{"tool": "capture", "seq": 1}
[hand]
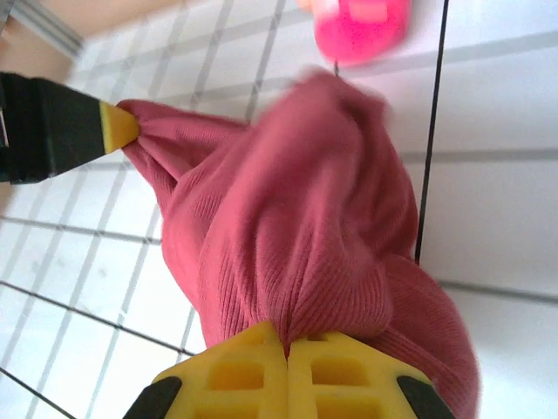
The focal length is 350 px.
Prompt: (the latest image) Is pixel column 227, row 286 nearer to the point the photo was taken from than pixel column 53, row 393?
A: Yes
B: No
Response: A: Yes

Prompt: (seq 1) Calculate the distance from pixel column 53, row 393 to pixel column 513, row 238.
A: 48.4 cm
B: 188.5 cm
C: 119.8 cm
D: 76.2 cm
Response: A: 48.4 cm

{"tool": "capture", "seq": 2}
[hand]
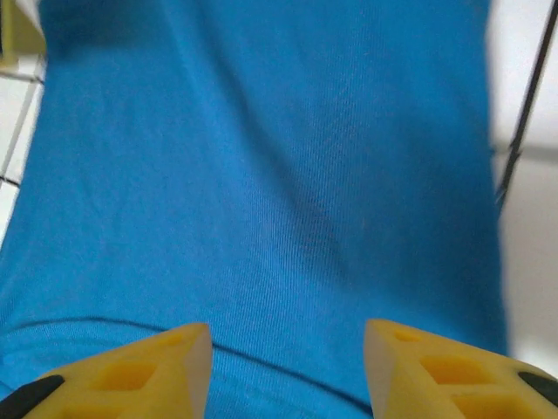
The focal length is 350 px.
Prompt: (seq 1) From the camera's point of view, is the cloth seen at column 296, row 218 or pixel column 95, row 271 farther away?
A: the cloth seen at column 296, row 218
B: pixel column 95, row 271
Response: B: pixel column 95, row 271

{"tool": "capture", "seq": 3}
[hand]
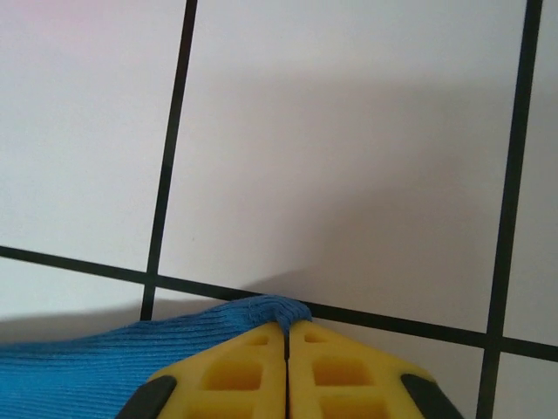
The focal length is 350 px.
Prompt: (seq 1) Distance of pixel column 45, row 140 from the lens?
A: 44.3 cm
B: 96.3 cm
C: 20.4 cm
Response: C: 20.4 cm

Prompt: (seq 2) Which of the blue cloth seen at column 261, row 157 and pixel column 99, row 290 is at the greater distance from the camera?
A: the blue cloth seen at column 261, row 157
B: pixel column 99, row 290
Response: B: pixel column 99, row 290

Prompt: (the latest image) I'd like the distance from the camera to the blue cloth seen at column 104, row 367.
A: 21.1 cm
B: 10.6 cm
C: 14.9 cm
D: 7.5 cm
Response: B: 10.6 cm

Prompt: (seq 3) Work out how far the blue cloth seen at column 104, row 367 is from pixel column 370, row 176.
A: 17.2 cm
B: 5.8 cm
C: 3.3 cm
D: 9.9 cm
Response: D: 9.9 cm

